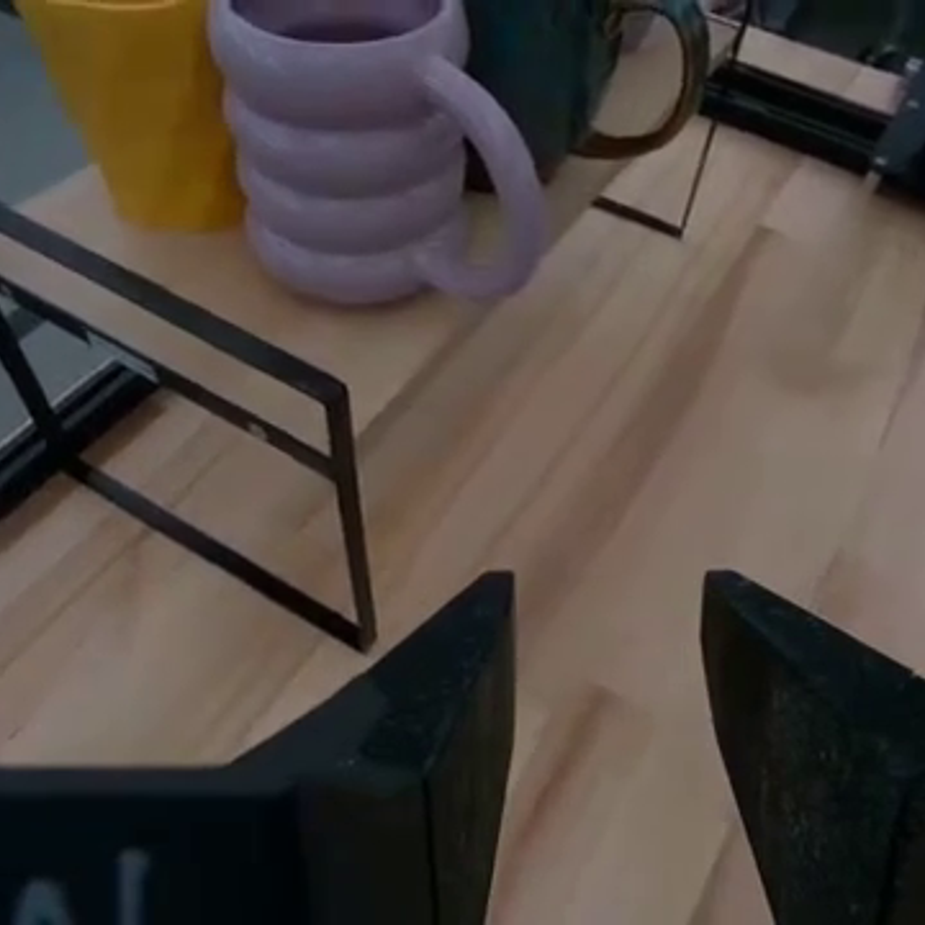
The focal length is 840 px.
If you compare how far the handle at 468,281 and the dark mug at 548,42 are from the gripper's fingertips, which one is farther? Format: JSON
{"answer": "dark mug"}
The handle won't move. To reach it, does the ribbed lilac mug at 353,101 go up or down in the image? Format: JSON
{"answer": "down"}
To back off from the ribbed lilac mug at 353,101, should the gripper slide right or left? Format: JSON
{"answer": "right"}
